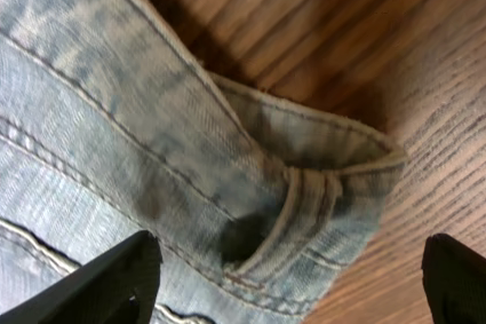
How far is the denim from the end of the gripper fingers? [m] 0.062
